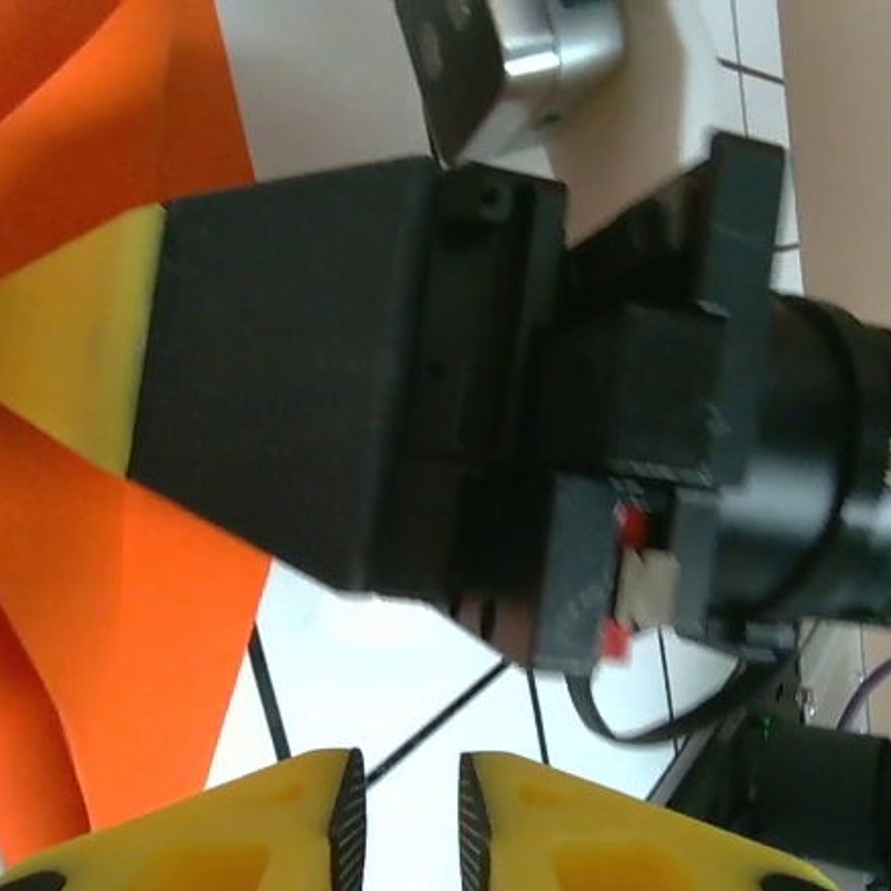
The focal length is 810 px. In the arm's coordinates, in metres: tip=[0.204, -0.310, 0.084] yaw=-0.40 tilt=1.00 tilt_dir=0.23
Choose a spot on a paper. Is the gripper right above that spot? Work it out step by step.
Paper: at (62, 651)
Going straight down, the gripper lands at: (77, 703)
Offset right in the picture ~ -0.003 m
Offset up in the picture ~ 0.009 m
Picture right, in the arm's axes = (cos(yaw), sin(yaw)) = (cos(-0.40), sin(-0.40)) = (0.921, -0.389)
Picture up, in the arm's axes = (-sin(yaw), cos(yaw)) = (0.389, 0.921)
Move = offset right * picture right + offset up * picture up = -0.003 * (0.921, -0.389) + 0.009 * (0.389, 0.921) = (0.001, 0.009) m
New position = tip + move = (0.204, -0.310) + (0.001, 0.009) = (0.205, -0.301) m
Distance to move = sqrt(0.001**2 + 0.009**2) = 0.009 m
Lined up (within 0.02 m)? 0.009 < 0.02, so yes
